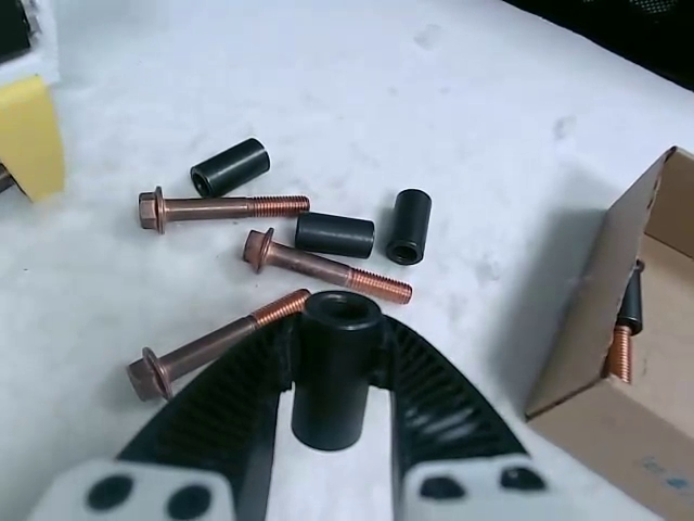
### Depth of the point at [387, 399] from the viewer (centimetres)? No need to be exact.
19 centimetres

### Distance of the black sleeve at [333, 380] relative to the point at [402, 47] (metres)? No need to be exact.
0.27 metres

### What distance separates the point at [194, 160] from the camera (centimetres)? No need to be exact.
24 centimetres

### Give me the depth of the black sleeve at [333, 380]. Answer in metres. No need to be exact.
0.12 metres

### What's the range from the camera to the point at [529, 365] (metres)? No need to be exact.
0.21 metres

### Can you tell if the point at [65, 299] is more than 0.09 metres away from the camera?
Yep

